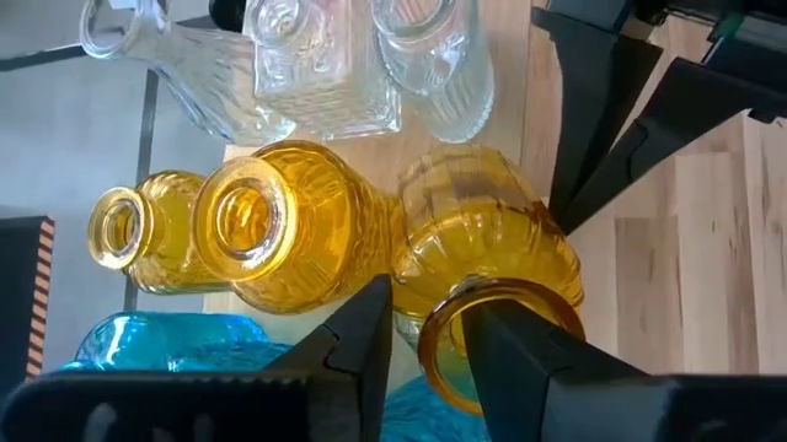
end effector to the yellow vase located at <293, 237> axial: 1 inch
side shift to align with the yellow vase located at <293, 237>: 2 inches left
